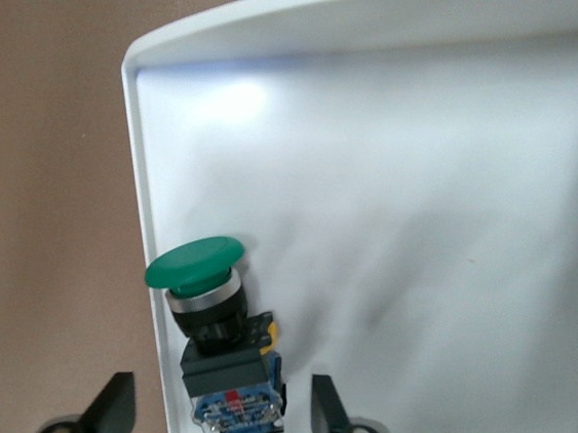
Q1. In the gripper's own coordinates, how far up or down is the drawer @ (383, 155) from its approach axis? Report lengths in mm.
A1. The gripper should go 97mm up.

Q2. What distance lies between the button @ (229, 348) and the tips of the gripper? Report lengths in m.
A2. Something like 0.019m.

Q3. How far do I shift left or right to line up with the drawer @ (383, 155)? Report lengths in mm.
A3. 63mm to the right or so.

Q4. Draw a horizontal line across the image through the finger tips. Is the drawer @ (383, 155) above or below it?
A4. The drawer @ (383, 155) appears above the finger tips in the image.

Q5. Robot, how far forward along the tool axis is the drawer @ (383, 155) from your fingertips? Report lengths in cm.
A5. 0.5cm or so.

